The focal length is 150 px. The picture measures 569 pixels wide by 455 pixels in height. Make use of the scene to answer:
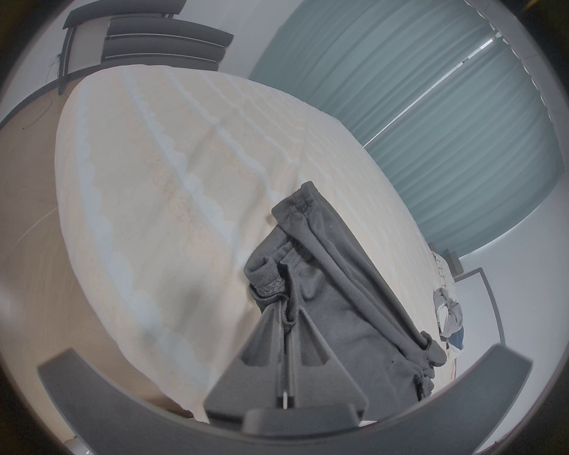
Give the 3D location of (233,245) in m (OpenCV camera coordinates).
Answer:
(-0.040, 0.014, 0.116)

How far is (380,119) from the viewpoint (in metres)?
1.10

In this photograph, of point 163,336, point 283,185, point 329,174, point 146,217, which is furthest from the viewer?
point 329,174

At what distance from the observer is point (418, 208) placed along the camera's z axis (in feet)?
4.18

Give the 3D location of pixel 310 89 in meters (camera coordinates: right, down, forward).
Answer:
(0.272, -1.462, 1.268)

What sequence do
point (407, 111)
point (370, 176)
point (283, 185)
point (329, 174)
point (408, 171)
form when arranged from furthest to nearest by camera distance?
point (408, 171)
point (407, 111)
point (370, 176)
point (329, 174)
point (283, 185)

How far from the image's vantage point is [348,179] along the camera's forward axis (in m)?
0.36

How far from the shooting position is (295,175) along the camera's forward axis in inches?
8.51

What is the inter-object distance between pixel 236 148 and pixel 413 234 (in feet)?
3.09

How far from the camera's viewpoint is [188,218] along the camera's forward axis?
0.338 feet

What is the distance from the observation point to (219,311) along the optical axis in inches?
3.52

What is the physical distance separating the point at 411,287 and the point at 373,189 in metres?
0.34

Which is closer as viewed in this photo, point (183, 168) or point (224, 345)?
point (224, 345)

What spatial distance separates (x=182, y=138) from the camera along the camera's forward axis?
0.423 ft

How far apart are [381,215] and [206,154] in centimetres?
43.7

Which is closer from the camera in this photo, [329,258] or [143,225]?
[143,225]

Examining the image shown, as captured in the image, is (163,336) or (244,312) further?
(244,312)

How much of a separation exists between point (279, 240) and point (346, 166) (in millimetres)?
376

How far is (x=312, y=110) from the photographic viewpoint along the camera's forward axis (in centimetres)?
61.0

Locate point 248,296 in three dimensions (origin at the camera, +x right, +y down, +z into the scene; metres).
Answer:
(-0.026, 0.051, 0.106)

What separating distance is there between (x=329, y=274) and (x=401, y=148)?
5.325 feet

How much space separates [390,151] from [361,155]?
0.81m

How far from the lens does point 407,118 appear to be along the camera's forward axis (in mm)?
949
